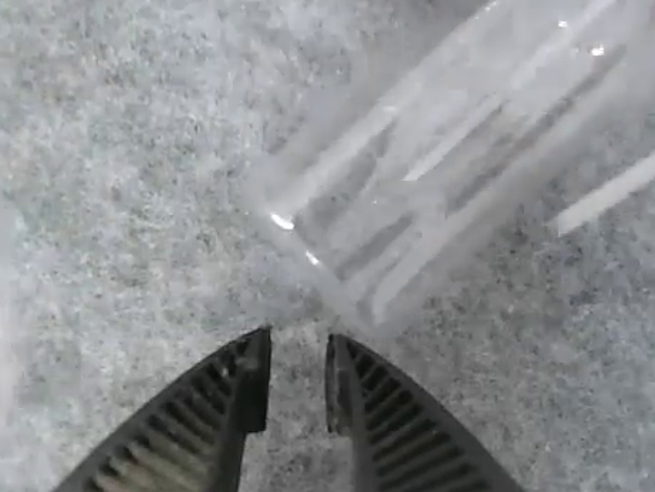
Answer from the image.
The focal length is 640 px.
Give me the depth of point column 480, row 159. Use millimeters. about 154 millimeters
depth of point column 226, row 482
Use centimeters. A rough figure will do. about 9 centimeters
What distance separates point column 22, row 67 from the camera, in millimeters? about 140 millimeters
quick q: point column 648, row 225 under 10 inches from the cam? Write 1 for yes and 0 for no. 1
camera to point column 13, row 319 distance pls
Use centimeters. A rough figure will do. about 13 centimeters
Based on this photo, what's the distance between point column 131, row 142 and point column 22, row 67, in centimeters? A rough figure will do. about 3 centimeters
